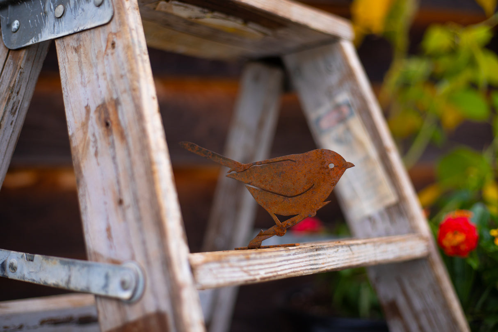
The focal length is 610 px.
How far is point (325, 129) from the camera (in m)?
0.887
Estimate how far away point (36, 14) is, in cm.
63.1
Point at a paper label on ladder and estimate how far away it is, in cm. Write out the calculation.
Pixel: (358, 151)
Endpoints: (331, 101), (375, 211)
Size in the image = √((375 - 331)² + (211 - 101)²) = 118 px
Physical size ≈ 16.6 cm
Distance = focal length × physical size / size in the image = 610 × 16.6 / 118 = 85.8 cm
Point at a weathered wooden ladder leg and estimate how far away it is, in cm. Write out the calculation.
Pixel: (374, 186)
Endpoints: (316, 48), (434, 329)
Size in the image = √((434 - 316)² + (329 - 48)²) = 305 px
Physical size ≈ 42.2 cm
Distance = focal length × physical size / size in the image = 610 × 42.2 / 305 = 84.4 cm
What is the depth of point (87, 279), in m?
0.552
